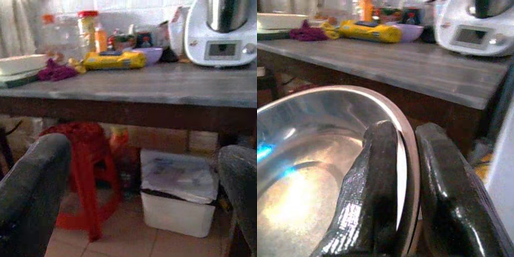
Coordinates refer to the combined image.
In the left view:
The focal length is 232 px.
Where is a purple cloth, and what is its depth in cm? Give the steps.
Position in the image: (56, 71)
Edge pixels: (42, 69), (76, 69)
Size in pixels = 76 − 42 = 34 px
Physical size ≈ 12.1 cm
Depth = focal length × physical size ÷ size in pixels = 232 × 12.1 ÷ 34 = 82.6 cm
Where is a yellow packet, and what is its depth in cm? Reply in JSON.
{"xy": [113, 60], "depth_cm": 91.2}
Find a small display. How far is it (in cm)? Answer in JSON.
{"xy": [222, 50], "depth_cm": 83.8}
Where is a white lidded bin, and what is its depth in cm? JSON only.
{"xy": [177, 192], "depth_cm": 93.2}
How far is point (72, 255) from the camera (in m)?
0.980
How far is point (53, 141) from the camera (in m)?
0.090
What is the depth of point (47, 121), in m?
1.382
